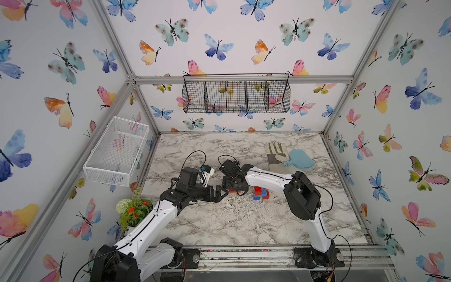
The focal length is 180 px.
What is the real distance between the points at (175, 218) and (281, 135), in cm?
90.1
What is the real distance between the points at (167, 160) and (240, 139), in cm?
48.3
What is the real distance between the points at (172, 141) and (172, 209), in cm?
72.7
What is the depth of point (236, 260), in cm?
74.9
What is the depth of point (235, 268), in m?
0.74
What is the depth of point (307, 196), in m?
0.56
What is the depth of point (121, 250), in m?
0.41
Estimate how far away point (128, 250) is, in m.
0.42
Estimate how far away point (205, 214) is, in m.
0.88
